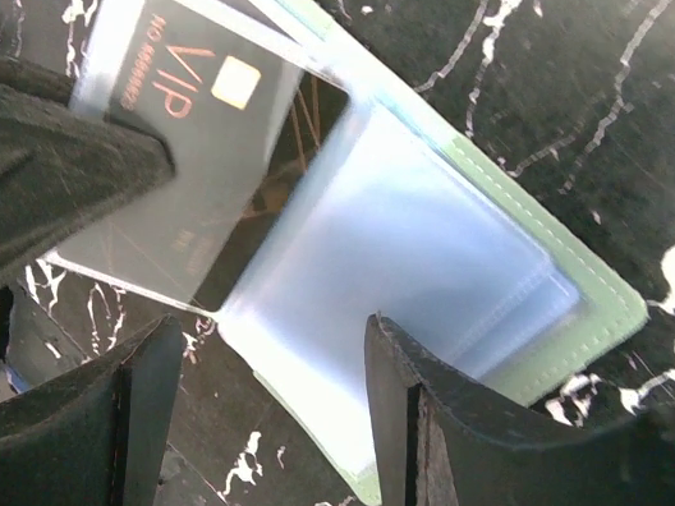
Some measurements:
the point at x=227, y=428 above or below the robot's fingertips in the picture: below
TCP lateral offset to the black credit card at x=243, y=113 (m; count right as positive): -0.006
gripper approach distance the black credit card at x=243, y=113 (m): 0.037
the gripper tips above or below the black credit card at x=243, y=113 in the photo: below
